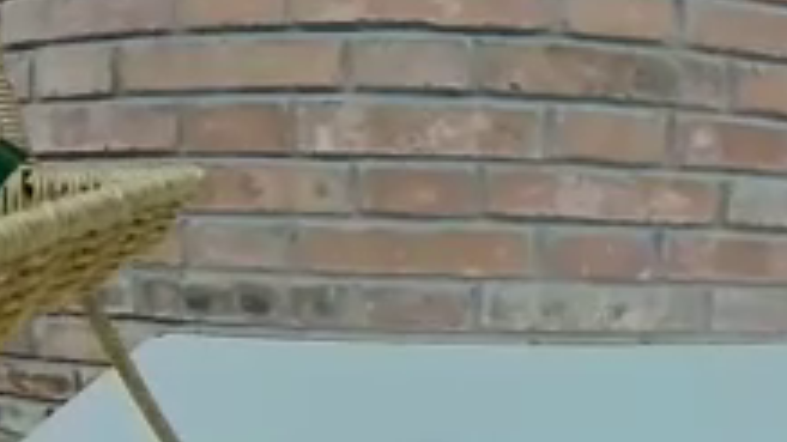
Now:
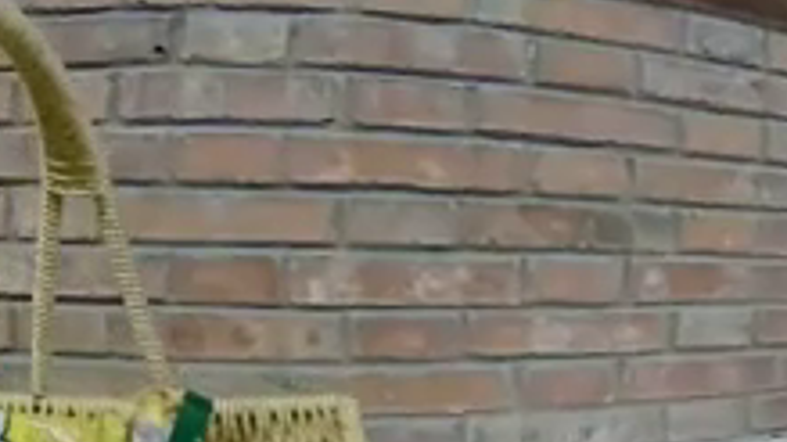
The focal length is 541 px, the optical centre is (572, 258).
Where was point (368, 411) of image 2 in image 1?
[376, 270]
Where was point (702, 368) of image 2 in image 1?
[756, 249]
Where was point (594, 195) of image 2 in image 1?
[635, 38]
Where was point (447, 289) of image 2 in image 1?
[463, 138]
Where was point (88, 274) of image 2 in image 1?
[101, 129]
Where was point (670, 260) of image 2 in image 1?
[723, 119]
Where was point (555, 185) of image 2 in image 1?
[588, 24]
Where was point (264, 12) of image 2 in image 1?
out of view
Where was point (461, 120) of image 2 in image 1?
out of view
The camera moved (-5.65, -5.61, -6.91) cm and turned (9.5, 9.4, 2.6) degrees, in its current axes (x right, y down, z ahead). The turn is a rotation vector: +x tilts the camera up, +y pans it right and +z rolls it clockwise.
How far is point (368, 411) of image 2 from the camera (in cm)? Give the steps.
Match in image 1: (376, 270)
Lens distortion: too large to triangulate
Depth by eye ~ 54.1 cm
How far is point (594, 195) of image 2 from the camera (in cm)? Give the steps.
Match in image 1: (635, 38)
Lens distortion: too large to triangulate
Depth by eye ~ 59.4 cm
